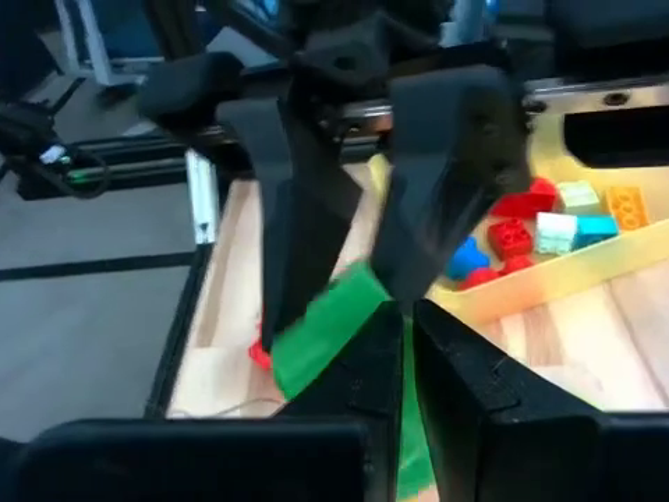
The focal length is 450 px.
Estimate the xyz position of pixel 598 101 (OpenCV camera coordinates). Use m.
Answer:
(0.072, -0.041, 0.117)

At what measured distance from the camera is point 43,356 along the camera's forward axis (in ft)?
5.022

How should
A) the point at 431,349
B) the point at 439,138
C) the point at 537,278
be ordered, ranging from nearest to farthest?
1. the point at 431,349
2. the point at 439,138
3. the point at 537,278

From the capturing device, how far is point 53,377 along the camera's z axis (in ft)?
4.794

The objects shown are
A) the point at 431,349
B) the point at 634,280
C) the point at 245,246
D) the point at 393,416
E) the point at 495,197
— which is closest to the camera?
the point at 393,416

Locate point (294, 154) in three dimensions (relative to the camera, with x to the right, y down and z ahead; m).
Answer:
(-0.012, -0.030, 0.143)

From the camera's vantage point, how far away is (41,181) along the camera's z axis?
22.89 inches

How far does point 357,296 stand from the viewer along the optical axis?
0.118 m

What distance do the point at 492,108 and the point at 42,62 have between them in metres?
3.341

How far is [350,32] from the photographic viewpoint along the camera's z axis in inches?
5.27

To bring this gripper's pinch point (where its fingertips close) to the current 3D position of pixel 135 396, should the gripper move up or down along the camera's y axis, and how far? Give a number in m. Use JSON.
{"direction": "down", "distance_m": 0.403}

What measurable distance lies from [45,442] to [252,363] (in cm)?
36.2

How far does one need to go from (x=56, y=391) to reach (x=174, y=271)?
0.509 meters

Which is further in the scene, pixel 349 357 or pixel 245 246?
pixel 245 246

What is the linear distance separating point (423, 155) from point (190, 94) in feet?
0.289

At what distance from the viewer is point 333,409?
59mm

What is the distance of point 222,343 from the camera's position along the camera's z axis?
1.334ft

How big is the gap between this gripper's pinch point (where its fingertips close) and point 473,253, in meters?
0.300

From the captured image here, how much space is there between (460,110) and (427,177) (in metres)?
0.019

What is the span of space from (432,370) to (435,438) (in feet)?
0.044

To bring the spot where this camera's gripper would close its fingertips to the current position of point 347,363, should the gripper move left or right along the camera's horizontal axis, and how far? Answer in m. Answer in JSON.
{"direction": "left", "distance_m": 0.017}

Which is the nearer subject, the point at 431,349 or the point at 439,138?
the point at 431,349

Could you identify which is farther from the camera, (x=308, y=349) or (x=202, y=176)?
(x=202, y=176)

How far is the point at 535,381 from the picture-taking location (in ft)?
0.210

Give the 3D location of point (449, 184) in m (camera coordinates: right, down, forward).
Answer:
(0.033, -0.019, 0.129)

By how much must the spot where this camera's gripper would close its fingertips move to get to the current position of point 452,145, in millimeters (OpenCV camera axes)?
(11, -45, 8)

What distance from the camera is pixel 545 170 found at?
1.569 feet
